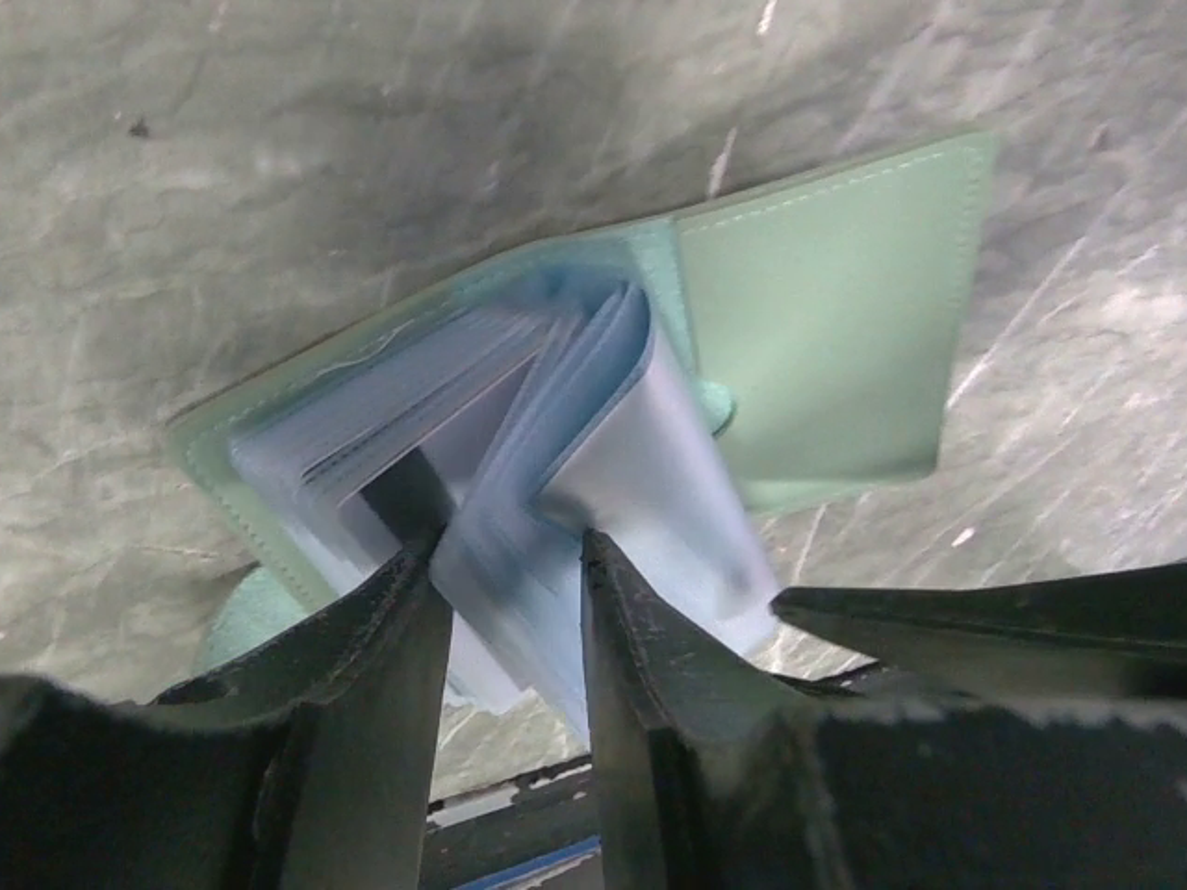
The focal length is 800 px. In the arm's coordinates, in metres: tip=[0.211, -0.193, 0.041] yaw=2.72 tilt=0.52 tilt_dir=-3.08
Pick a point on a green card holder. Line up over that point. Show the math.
Green card holder: at (829, 334)
Spot straight below the gripper: (515, 543)
Error right in the image ≈ 0.099 m
Error up in the image ≈ 0.006 m
Image right, in the arm's axes = (cos(yaw), sin(yaw)) = (cos(2.72), sin(2.72)) = (-0.912, 0.409)
Image up, in the arm's axes = (-sin(yaw), cos(yaw)) = (-0.409, -0.912)
Move = error right × image right + error up × image up = 0.099 × (-0.912, 0.409) + 0.006 × (-0.409, -0.912) = (-0.093, 0.035) m
New position = tip + move = (0.211, -0.193) + (-0.093, 0.035) = (0.118, -0.158) m
Length of the move = √((-0.093)² + 0.035²) = 0.099 m
Lined up already (within 0.02 m)? 0.099 ≥ 0.02, so no
